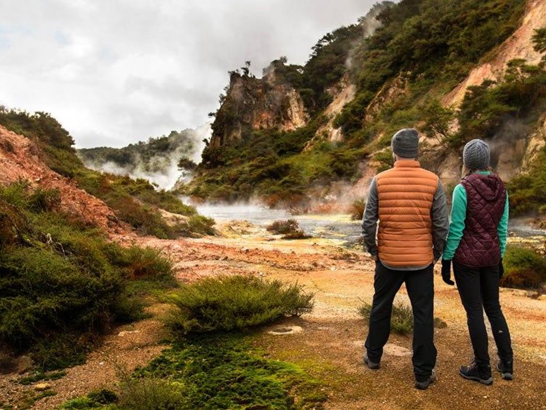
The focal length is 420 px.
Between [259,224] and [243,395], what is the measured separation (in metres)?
19.6

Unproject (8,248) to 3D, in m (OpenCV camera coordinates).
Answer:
(-2.66, 0.44, 4.41)

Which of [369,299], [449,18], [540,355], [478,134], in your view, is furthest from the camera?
[449,18]

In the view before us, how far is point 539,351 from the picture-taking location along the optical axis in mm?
3897

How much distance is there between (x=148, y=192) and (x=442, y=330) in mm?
18149

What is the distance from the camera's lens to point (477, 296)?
10.4 ft

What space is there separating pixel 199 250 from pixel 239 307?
6.41 metres

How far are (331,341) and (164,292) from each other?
8.94ft

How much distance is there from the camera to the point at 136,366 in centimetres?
360

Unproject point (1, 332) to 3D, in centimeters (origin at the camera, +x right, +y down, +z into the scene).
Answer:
(-223, 105, 360)

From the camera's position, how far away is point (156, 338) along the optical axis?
430 cm

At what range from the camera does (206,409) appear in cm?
278

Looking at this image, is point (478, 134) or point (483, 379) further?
point (478, 134)

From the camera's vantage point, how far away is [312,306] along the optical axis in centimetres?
524

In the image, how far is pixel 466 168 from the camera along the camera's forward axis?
337 cm

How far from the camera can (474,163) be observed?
3.28 m

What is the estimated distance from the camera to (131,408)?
103 inches

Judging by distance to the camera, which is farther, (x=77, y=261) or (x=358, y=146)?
(x=358, y=146)

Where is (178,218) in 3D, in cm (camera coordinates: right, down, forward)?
(-359, 50, 1633)

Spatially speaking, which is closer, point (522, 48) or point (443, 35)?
point (522, 48)

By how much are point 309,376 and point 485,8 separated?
42947mm

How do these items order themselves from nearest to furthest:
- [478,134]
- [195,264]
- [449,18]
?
[195,264]
[478,134]
[449,18]

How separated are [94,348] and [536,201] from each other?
18529 mm
